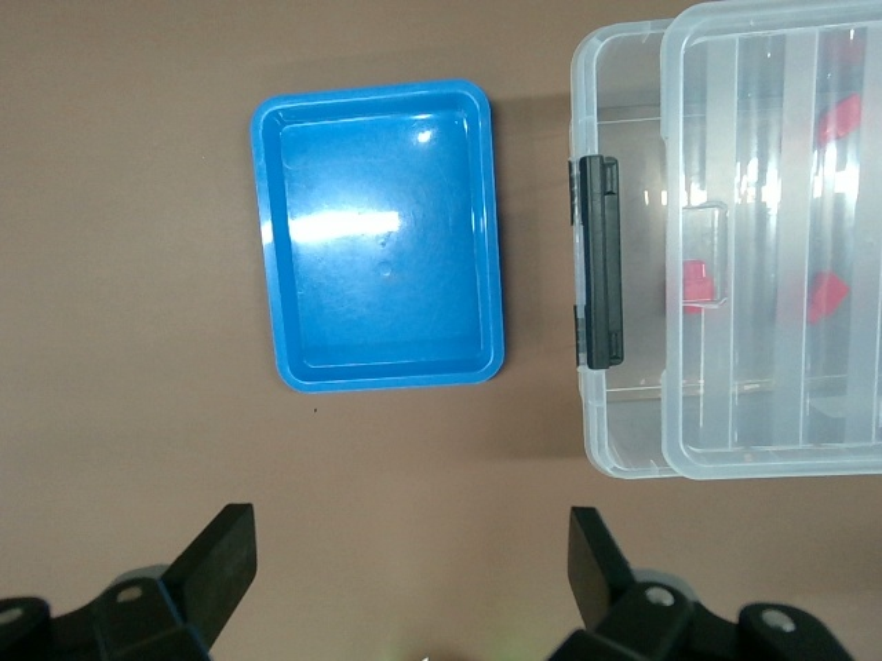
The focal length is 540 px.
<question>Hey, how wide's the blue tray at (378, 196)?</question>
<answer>roughly 261 millimeters</answer>
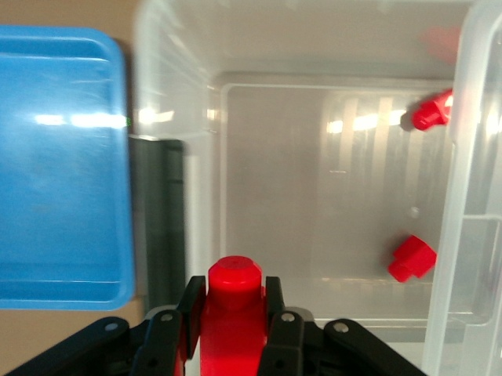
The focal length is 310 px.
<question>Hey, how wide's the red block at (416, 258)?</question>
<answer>roughly 57 millimeters</answer>
